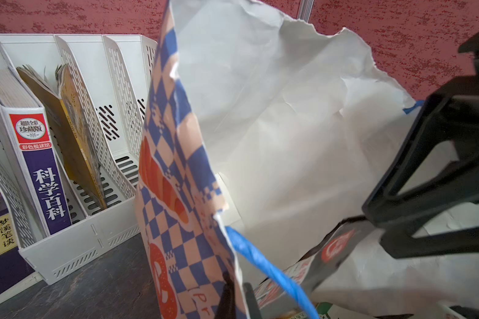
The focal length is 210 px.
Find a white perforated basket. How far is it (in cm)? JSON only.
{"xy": [112, 89], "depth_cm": 48.1}
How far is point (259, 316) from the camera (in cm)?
7.4
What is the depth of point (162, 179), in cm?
11.2
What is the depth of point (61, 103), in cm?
28.0
